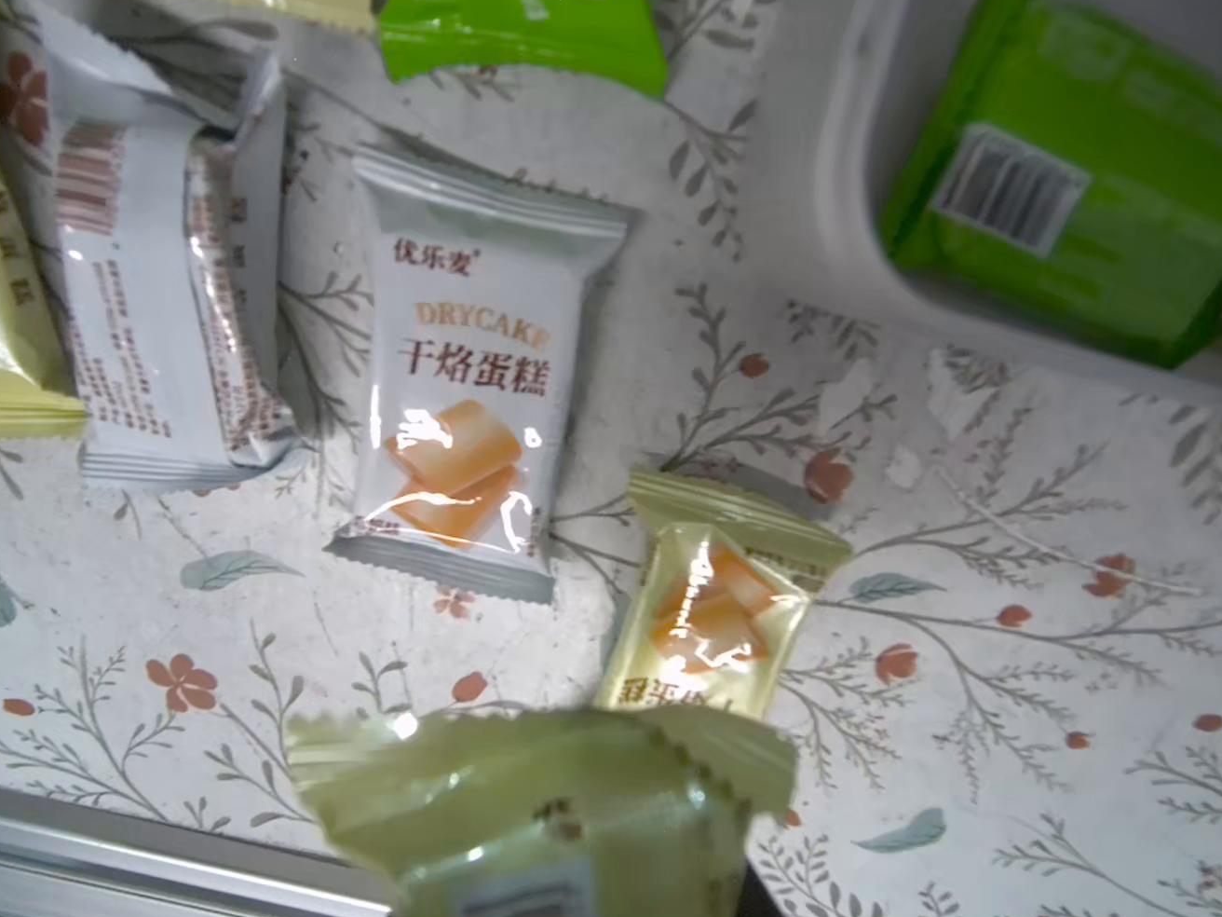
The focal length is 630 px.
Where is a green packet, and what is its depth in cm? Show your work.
Location: (467, 12)
Edge pixels: (380, 28), (654, 28)
Size in pixels = 654 − 380 = 274 px
Actual size ≈ 5.1 cm
Depth = focal length × actual size ÷ size in pixels = 630 × 5.1 ÷ 274 = 11.7 cm
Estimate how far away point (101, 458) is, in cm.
14.1
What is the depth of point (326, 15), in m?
0.117
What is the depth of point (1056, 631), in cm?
17.1
